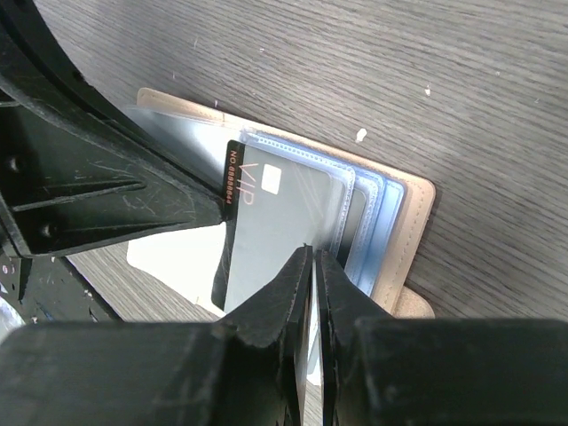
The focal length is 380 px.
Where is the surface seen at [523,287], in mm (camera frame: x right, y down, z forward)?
(78, 24, 118)

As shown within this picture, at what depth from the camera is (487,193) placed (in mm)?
120

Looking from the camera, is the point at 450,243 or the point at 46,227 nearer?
the point at 450,243

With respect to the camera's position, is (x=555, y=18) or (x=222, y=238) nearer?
(x=555, y=18)

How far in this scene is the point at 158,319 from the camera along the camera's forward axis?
9.94 inches

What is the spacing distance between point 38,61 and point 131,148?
0.148 feet

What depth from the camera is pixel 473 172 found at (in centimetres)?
12.2

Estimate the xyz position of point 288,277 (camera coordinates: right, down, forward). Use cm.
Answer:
(0.2, 1.8, 11.0)

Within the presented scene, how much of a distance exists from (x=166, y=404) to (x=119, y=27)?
249 millimetres

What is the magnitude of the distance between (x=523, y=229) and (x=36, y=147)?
17.9 centimetres

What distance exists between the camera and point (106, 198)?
17.0 centimetres

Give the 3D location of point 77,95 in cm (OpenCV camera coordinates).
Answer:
(-8.3, -4.8, 16.2)

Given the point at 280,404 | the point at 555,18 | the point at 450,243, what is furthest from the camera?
the point at 450,243

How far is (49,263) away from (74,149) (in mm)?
223

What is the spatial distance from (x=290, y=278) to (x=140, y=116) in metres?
0.153

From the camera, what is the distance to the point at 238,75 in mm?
179

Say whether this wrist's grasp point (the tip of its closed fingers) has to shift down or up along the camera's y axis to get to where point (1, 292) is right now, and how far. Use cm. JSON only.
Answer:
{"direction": "down", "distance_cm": 6.0}

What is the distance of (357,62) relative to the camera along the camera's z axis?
0.467 ft

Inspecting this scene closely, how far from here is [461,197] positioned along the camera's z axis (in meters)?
0.126

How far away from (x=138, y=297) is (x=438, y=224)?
0.207 metres

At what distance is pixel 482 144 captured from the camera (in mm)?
119

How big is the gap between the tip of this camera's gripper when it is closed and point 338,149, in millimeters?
44

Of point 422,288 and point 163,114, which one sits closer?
point 422,288

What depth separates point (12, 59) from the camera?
0.141m

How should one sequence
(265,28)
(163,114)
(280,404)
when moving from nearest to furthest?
1. (280,404)
2. (265,28)
3. (163,114)

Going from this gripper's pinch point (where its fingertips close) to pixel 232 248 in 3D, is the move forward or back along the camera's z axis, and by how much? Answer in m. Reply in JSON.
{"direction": "forward", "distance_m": 0.033}

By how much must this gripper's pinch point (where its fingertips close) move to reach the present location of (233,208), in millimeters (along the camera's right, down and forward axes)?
(-33, -20, 28)
